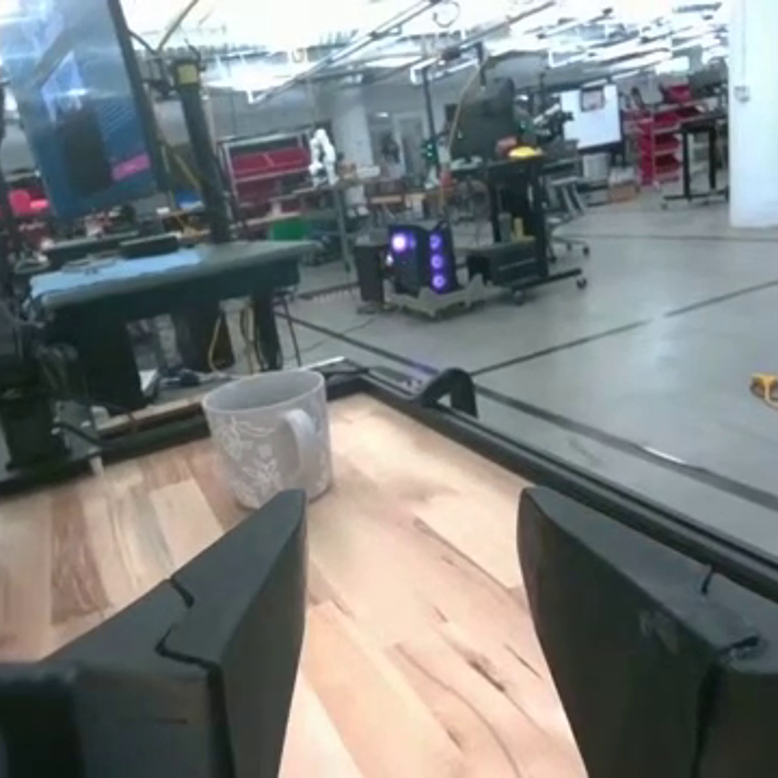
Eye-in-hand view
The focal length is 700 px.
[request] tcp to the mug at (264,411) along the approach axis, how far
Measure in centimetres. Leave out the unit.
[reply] 40
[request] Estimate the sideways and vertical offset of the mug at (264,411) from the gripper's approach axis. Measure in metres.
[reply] left: 0.07 and down: 0.15
